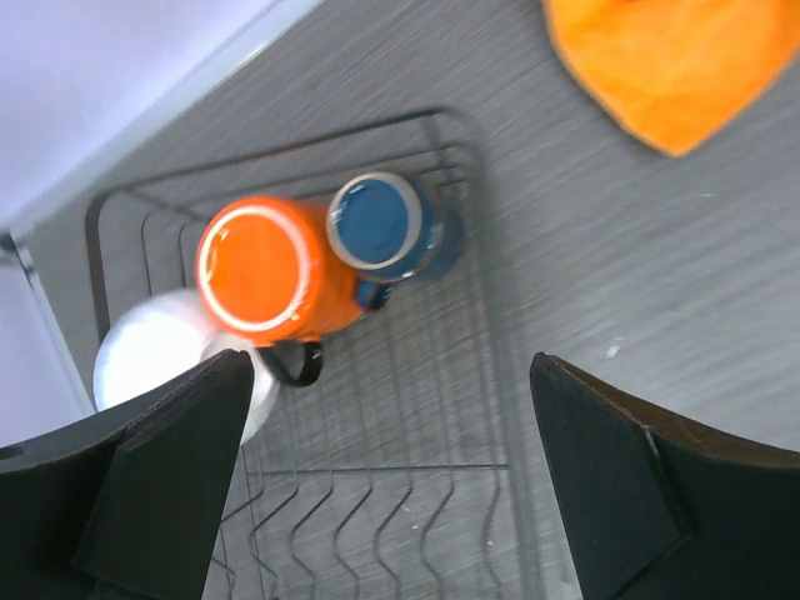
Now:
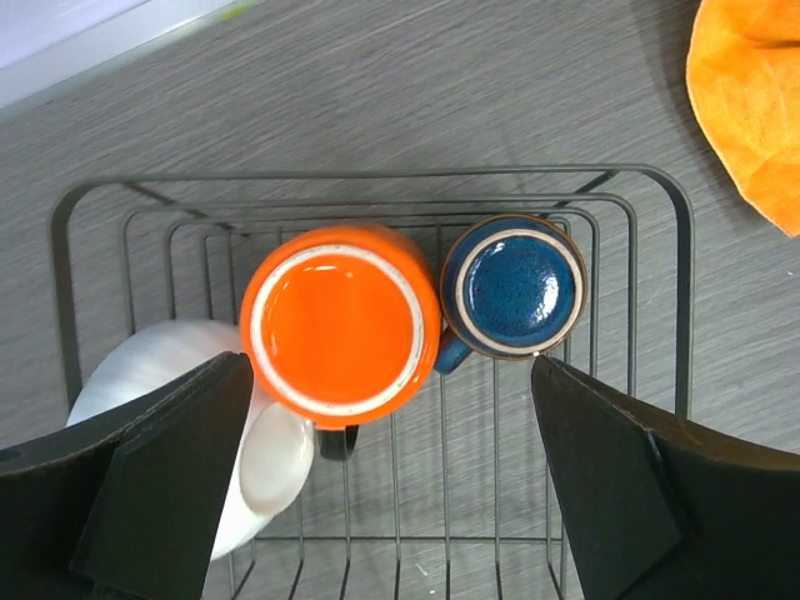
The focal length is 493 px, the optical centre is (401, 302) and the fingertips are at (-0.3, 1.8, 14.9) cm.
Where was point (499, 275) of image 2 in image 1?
[359, 213]
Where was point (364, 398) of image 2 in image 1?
[274, 316]
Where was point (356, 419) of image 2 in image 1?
[272, 333]
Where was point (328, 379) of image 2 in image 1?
[250, 306]
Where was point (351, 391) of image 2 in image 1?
[265, 312]
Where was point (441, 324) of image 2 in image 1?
[334, 260]
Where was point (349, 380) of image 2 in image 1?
[263, 305]
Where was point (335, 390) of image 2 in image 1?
[255, 313]
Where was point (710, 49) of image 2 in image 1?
[578, 14]
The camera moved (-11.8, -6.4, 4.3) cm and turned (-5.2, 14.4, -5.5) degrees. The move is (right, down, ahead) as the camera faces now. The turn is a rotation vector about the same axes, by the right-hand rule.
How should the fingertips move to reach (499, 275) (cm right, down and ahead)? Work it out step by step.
Same point in image 1: (359, 213)
Lens distortion: small
Corrected for the turn = (359, 213) rotated by (5.2, -14.4, 5.5) degrees = (238, 149)
Disparity in x = 238 − 499 = -261 px
Pixels from centre = 238 − 401 = -163 px
Depth = (focal length × move right − pixels from centre × move ahead) / disparity = (493 × (-11.8) − (-163) × 4.3) / (-261) = (-5817.4 − (-700.9)) / (-261) = -5116.5 / (-261) = 19.6 cm
Right of the camera = (x − centre x) × depth / focal length = (499 − 401) × 19.6 / 493 = 3.9 cm
Down from the camera = (y − centre y) × depth / focal length = (275 − 302) × 19.6 / 493 = -1.1 cm
From the fingertips = (right, down, depth) − fingertips = (3.9, -1.1, 19.6) − (-0.3, 1.8, 14.9) = (4.2, -2.9, 4.7) cm
Would the fingertips close on that exact spot? no
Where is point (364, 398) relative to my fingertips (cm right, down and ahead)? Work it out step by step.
Same point in image 1: (274, 316)
Lens distortion: small
Corrected for the turn = (274, 316) rotated by (5.2, -14.4, 5.5) degrees = (130, 250)
Disparity in x = 130 − 364 = -234 px
Pixels from centre = 130 − 401 = -271 px
Depth = (focal length × move right − pixels from centre × move ahead) / disparity = (493 × (-11.8) − (-271) × 4.3) / (-234) = (-5817.4 − (-1165.3)) / (-234) = -4652.1 / (-234) = 19.9 cm
Right of the camera = (x − centre x) × depth / focal length = (364 − 401) × 19.9 / 493 = -1.5 cm
Down from the camera = (y − centre y) × depth / focal length = (398 − 302) × 19.9 / 493 = 3.9 cm
From the fingertips = (right, down, depth) − fingertips = (-1.5, 3.9, 19.9) − (-0.3, 1.8, 14.9) = (-1.2, 2.1, 5.0) cm
Would the fingertips close on that exact spot? no
